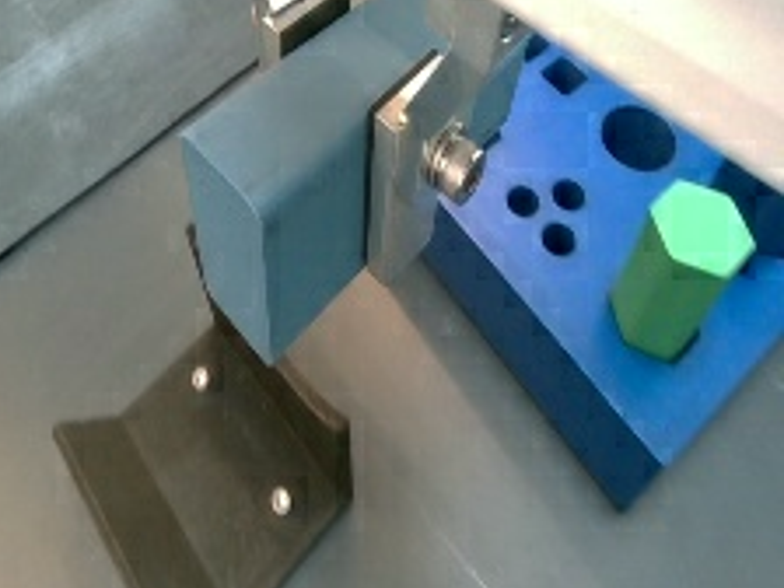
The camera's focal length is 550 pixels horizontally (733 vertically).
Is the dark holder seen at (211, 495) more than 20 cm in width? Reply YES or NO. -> NO
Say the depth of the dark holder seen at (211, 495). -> Roughly 29.4 cm
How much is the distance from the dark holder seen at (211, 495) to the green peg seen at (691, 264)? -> Roughly 24.2 cm
